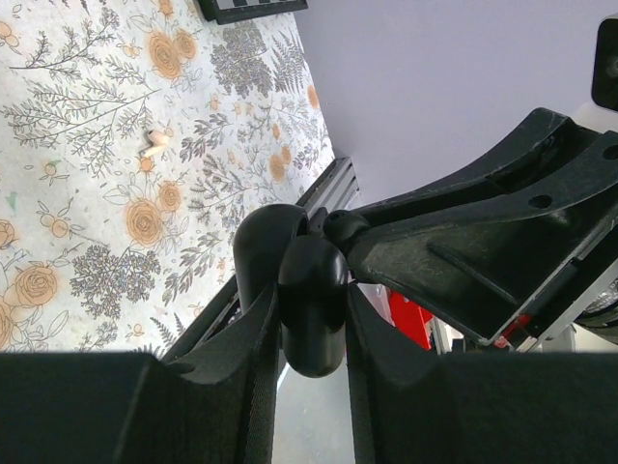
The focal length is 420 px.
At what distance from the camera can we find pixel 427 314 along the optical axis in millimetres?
1049

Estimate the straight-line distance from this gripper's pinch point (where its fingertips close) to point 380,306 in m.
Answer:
0.83

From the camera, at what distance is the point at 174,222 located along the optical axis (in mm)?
400

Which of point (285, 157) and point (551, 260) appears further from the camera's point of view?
point (285, 157)

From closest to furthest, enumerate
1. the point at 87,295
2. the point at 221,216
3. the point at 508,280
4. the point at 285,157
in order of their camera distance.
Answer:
the point at 508,280 → the point at 87,295 → the point at 221,216 → the point at 285,157

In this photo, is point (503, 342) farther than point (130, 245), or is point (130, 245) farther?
point (130, 245)

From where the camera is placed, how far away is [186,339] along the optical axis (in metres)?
0.40

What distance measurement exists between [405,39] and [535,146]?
2.056 feet

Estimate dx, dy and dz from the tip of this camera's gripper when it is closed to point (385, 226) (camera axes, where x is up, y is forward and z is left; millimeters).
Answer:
(22, 16, -28)

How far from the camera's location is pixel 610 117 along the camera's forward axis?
0.20 m

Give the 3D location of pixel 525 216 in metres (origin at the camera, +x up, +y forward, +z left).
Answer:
(0.006, 0.157, -0.084)

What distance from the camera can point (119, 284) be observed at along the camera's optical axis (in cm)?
33.6

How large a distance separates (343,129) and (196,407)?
837mm

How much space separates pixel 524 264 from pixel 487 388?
0.16 meters

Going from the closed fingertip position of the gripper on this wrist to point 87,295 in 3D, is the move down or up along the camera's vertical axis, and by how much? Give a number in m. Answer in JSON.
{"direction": "down", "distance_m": 0.027}

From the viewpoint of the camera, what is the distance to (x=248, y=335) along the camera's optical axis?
9.4 cm

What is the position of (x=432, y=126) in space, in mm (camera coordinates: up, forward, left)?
(203, 790, -236)

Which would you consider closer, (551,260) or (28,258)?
(551,260)

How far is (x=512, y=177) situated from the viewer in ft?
0.61

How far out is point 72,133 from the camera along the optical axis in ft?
1.04

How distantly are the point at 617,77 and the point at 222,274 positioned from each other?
0.38 metres

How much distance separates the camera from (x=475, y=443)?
0.04m

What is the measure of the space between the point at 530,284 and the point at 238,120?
1.387 feet

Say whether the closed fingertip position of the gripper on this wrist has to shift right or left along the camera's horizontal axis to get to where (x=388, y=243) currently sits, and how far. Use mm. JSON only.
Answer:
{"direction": "right", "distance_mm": 29}

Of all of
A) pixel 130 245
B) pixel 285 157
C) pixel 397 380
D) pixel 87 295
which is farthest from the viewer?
pixel 285 157

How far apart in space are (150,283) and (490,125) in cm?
65.9

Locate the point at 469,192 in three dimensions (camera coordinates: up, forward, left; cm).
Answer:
(1.7, 18.3, -7.2)
